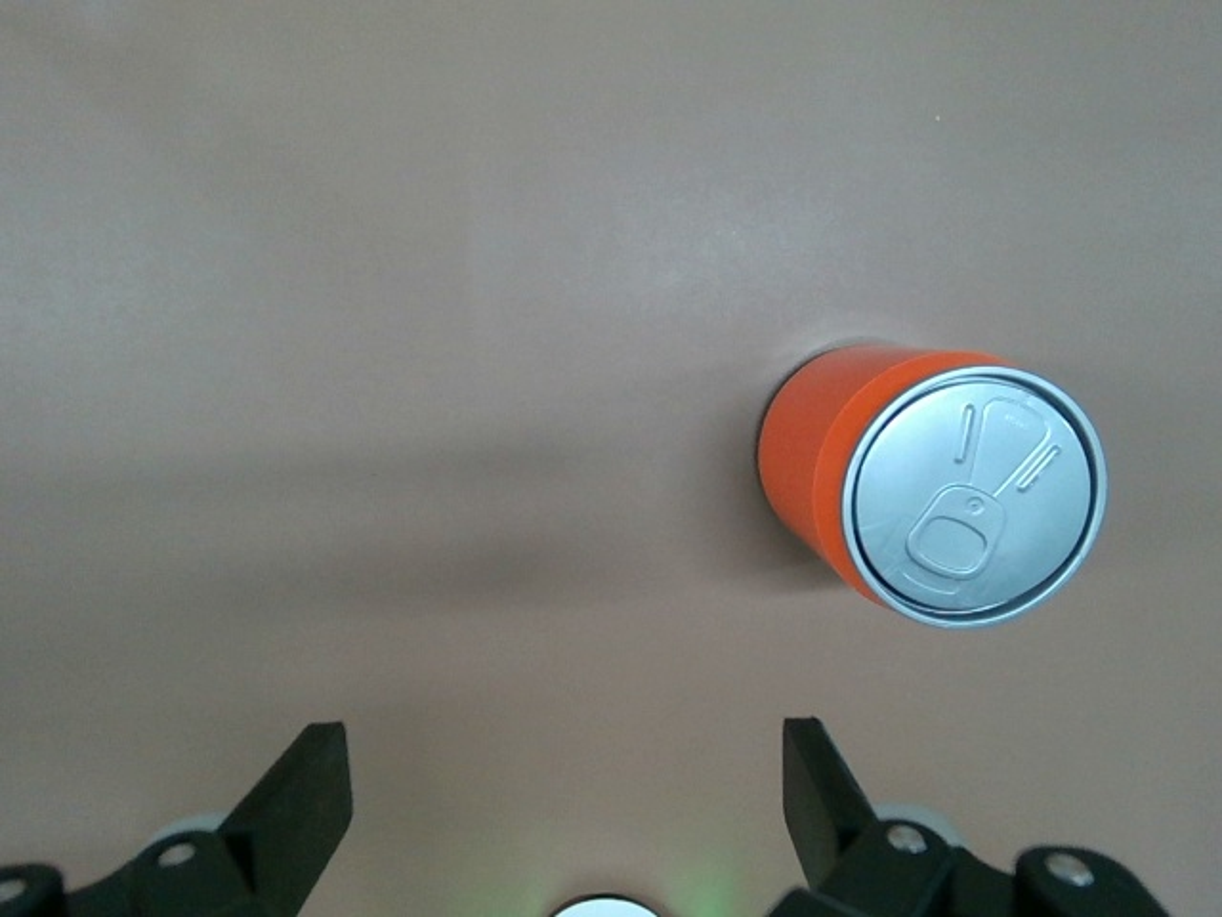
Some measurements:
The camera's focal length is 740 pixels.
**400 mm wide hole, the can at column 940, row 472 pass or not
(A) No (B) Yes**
(B) Yes

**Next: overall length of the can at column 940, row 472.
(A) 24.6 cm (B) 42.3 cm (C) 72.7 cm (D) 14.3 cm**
(A) 24.6 cm

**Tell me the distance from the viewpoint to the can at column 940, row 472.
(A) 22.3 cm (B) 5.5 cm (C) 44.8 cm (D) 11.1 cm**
(C) 44.8 cm

